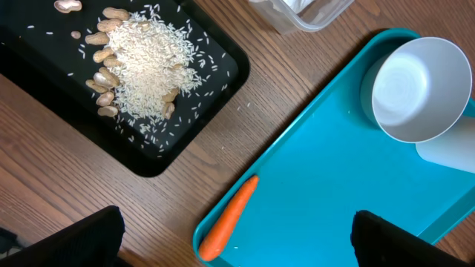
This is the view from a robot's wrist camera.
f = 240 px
Query: Which of these is nearer to the robot's fingertips: the black tray seen at column 40, row 55 or the carrot seen at column 213, row 244? Answer in a sentence.
Result: The carrot, it's closer.
Query: Project the fingertip-to-teal plastic tray seen at column 334, row 169 vector onto the approach axis: how long is it, in inches? Tell me briefly.
Result: 8.4 inches forward.
Query: Work out how far left or right the teal plastic tray seen at column 334, row 169 is from the claw. I need it in inches. Tell me briefly.
Result: 5.4 inches to the right.
